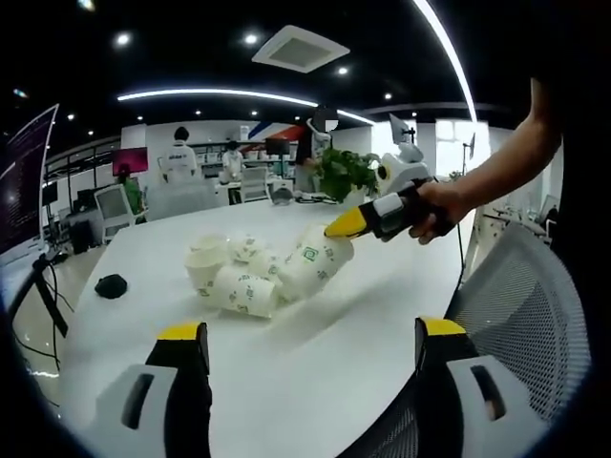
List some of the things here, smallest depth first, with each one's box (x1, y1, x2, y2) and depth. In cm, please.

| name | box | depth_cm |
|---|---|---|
| white paper cup | [278, 225, 354, 300] | 23.0 |
| white paper cup | [211, 265, 279, 318] | 25.4 |
| white paper cup | [184, 250, 227, 298] | 25.5 |
| white paper cup | [190, 235, 227, 252] | 34.5 |
| white paper cup | [228, 236, 265, 262] | 41.6 |
| green potted plant | [316, 149, 379, 203] | 81.9 |
| white office chair | [240, 167, 269, 203] | 305.1 |
| black computer monitor | [265, 138, 290, 156] | 407.7 |

